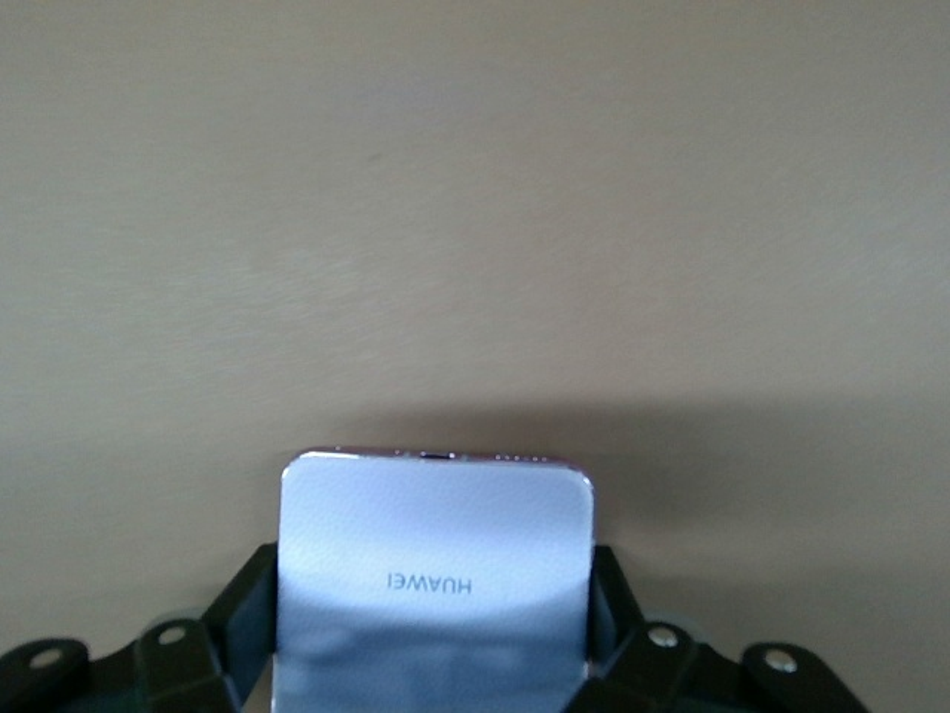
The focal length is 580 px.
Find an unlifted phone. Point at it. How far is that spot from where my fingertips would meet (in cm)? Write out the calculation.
Where the fingertips would meet: at (440, 568), depth: about 16.4 cm
Unlifted phone: at (434, 571), depth: about 13.2 cm
Ahead = object depth - fingertip depth = 13.2 - 16.4 = -3.2 cm
Right of the fingertips: about 0.1 cm
Down from the fingertips: about -1.1 cm
Total distance = sqrt(ahead^2 + right^2 + down^2) = sqrt((-3.2)^2 + 0.1^2 + (-1.1)^2) = 3.4 cm
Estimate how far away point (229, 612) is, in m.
0.119
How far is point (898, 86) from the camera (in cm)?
15.4
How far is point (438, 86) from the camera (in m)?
0.155
